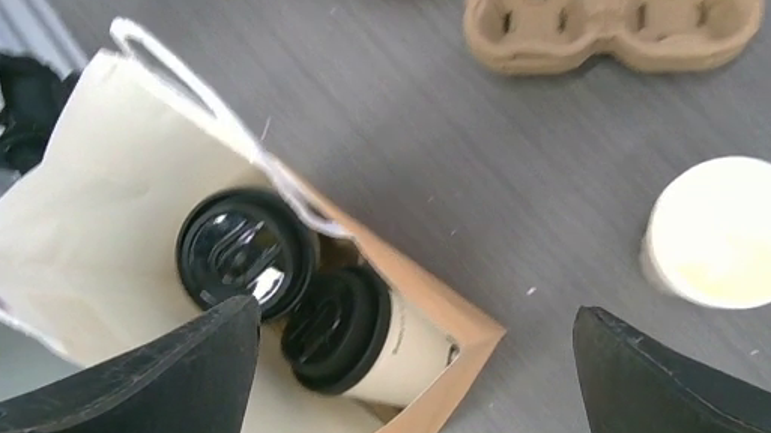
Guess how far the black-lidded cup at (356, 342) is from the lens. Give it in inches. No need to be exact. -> 14 inches
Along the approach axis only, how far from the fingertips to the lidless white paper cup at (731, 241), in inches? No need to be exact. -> 5 inches
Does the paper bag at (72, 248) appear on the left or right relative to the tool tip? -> left
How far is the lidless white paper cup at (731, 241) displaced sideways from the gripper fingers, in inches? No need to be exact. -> right by 7 inches
